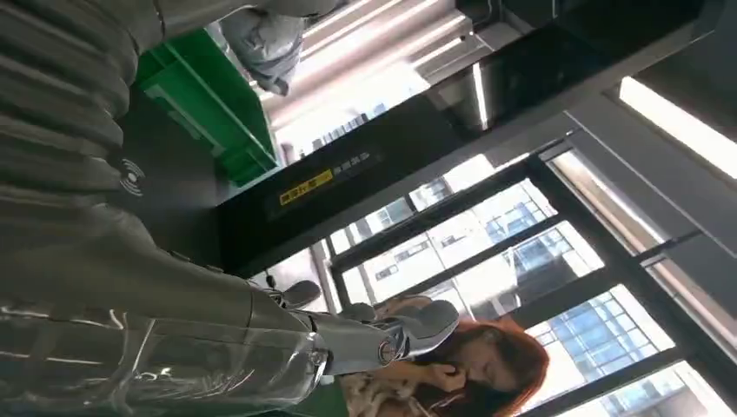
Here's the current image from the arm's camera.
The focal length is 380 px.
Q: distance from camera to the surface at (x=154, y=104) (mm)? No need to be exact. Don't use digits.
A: six hundred twenty millimetres
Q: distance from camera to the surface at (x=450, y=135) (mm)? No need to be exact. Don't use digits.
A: five hundred thirty-one millimetres
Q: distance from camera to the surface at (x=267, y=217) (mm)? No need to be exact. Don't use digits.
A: five hundred seventy-four millimetres
